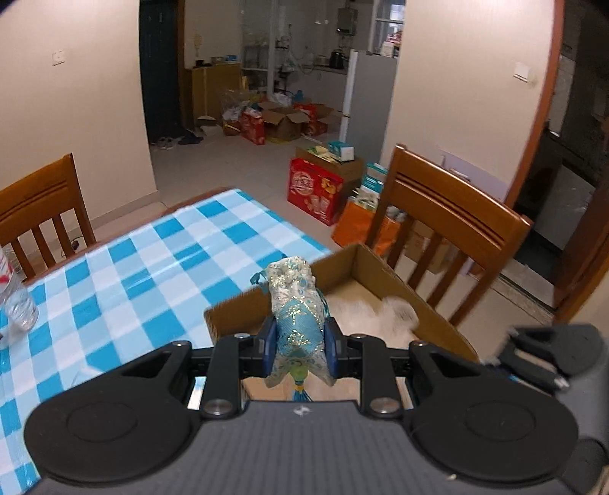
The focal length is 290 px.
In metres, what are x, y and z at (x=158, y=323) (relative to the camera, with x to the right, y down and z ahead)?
(-0.208, 0.100, 0.368)

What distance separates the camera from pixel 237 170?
7.826ft

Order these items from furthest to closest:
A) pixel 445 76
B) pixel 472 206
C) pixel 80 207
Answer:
pixel 445 76 → pixel 80 207 → pixel 472 206

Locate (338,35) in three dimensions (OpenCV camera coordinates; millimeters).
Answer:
(598, -3592, 3615)

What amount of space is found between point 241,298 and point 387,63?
6.376 ft

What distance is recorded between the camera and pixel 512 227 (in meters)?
0.473

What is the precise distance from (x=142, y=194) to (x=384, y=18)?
264.8 cm

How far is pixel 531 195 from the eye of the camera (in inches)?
77.16

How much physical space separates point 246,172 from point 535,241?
269.3cm

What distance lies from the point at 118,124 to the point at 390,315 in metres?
1.968

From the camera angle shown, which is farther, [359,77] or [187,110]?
[187,110]

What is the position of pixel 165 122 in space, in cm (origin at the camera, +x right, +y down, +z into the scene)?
(-179.5, -173.4, 314.0)

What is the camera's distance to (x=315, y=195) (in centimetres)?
179.6

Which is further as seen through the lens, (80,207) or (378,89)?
(378,89)

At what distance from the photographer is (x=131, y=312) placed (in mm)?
374

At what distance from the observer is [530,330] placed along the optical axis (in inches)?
5.88

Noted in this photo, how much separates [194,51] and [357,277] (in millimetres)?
3810

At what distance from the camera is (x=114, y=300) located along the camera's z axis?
383 millimetres

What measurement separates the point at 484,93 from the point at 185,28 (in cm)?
341.2

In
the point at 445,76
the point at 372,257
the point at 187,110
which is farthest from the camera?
the point at 187,110

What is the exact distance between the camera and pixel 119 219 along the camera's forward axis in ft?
5.793

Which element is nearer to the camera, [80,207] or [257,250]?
[257,250]

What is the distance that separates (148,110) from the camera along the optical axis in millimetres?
2881
